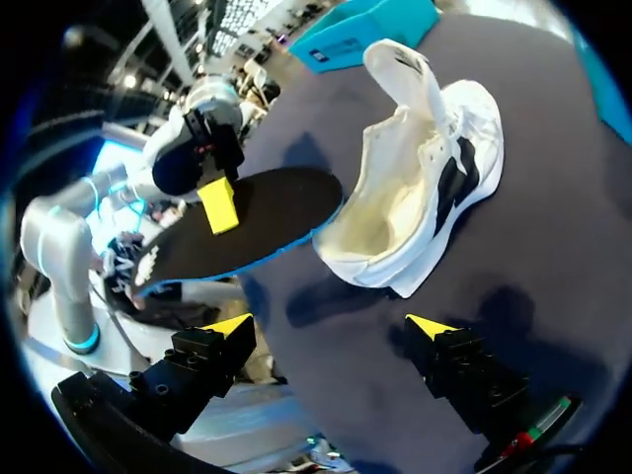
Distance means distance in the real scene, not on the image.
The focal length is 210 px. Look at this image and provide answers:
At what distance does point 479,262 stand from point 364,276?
4.98 inches

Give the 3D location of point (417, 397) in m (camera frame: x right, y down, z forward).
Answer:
(0.099, 0.176, 0.172)

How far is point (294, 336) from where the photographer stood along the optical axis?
12.47 inches

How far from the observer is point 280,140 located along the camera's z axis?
53.1 centimetres

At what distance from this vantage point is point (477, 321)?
0.526ft

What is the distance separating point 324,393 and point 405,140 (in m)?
0.34

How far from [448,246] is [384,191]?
3.68 inches

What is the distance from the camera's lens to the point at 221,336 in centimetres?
6.7

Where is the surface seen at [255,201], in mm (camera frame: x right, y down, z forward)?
(-58, -32, 152)

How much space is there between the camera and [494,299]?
154mm

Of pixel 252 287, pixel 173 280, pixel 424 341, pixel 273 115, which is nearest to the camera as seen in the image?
pixel 424 341

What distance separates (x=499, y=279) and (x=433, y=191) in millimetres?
122

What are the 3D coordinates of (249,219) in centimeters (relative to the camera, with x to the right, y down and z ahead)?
(-5.9, -1.7, 14.4)

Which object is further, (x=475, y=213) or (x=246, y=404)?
(x=246, y=404)

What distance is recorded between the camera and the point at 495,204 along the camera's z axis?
6.73 inches

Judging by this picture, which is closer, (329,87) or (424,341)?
(424,341)

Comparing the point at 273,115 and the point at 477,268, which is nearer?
the point at 477,268

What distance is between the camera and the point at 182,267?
13.0 centimetres

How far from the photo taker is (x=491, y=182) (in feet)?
0.54

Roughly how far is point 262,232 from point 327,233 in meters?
0.06

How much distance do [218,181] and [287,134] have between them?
1.487 feet

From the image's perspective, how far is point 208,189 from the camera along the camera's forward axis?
0.14 m

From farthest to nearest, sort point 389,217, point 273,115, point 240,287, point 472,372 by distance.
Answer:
point 240,287 → point 273,115 → point 389,217 → point 472,372
